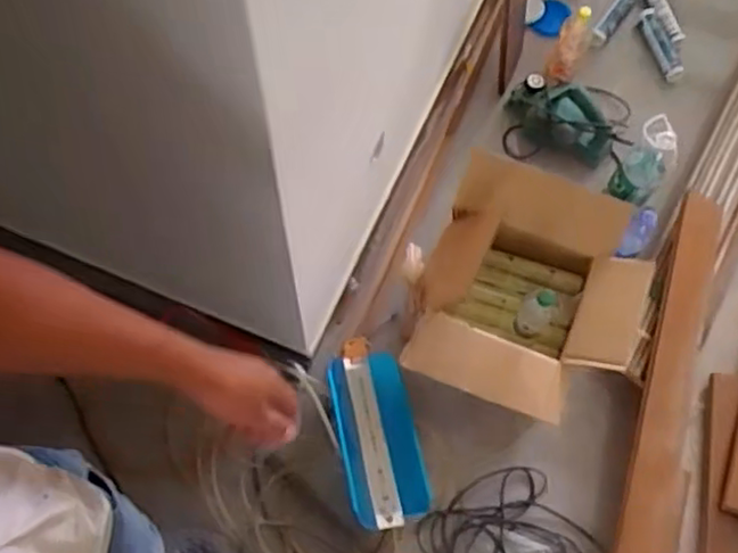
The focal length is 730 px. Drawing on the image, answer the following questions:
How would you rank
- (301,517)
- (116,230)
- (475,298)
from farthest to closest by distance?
(475,298) > (301,517) > (116,230)

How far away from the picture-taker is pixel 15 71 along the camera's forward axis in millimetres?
1066

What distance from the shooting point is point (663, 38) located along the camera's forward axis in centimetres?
191.9

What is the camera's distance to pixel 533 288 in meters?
1.629

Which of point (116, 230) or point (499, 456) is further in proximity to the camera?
point (499, 456)

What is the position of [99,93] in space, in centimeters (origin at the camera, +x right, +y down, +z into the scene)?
(-39.0, -26.5, 106.5)

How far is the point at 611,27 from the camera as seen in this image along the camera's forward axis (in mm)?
1931

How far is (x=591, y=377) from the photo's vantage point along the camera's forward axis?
5.346 ft

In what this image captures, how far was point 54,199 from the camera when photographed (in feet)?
3.905

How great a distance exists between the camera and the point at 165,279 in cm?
133.1

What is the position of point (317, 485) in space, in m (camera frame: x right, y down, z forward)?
(-0.105, 0.424, 1.491)

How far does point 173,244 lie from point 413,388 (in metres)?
0.667

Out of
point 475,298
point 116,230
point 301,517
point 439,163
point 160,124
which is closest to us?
point 160,124

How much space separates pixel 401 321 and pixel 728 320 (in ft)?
2.378

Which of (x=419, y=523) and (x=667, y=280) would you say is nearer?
(x=419, y=523)

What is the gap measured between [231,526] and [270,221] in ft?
2.049

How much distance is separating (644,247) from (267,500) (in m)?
0.961

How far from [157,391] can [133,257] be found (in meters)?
0.345

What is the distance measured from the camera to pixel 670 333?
1.591 m

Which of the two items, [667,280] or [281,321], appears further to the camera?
[667,280]

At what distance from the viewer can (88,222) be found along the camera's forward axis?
1208mm

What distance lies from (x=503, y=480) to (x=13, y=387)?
1.002 m

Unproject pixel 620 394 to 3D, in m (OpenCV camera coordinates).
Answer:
(0.554, 0.260, 1.622)
